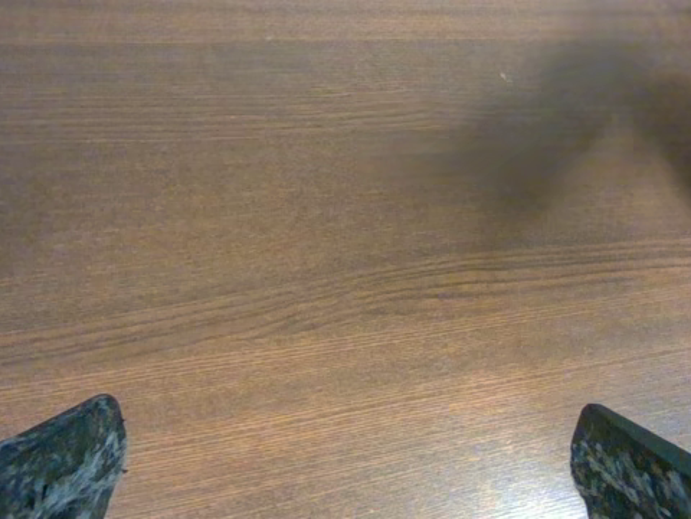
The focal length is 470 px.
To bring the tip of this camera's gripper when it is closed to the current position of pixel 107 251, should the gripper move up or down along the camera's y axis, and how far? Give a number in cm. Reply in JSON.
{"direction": "up", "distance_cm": 4.0}

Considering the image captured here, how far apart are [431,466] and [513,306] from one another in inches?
5.64

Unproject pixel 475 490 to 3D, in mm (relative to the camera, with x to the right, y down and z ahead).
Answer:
(92, 163, 324)

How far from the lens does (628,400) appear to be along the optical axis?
0.367 m

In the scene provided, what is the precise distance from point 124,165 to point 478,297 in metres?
0.303

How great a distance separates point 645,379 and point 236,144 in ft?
1.286

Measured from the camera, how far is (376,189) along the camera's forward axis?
1.318ft

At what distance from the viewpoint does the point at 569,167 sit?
0.445m

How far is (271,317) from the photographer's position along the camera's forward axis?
13.65 inches

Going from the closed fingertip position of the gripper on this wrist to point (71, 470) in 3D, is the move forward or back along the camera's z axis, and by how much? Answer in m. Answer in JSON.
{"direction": "back", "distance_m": 0.018}

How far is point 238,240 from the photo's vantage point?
365 millimetres

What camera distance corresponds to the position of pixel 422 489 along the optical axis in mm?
319

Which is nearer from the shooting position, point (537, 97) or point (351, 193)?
point (351, 193)

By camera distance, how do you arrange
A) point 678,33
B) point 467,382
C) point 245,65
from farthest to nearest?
point 678,33 > point 245,65 > point 467,382

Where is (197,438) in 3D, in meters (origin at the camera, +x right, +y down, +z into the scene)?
(-0.097, 0.118, 0.309)

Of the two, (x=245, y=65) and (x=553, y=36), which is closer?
(x=245, y=65)

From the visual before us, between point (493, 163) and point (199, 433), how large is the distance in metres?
0.333

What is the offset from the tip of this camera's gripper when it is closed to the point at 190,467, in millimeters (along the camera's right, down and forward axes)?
(-102, 101, 208)

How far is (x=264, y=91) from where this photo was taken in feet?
1.379

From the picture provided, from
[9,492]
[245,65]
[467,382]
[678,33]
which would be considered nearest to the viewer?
[9,492]

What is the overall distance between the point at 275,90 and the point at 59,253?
222mm

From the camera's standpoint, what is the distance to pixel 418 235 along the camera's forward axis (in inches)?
15.41

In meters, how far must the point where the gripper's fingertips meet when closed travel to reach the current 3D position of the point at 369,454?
0.249

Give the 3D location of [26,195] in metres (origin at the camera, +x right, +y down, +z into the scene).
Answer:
(-0.238, -0.048, 0.352)

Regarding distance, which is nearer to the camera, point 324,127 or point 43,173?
point 43,173

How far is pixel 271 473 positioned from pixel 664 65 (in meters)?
0.593

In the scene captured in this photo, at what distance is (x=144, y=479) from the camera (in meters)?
0.296
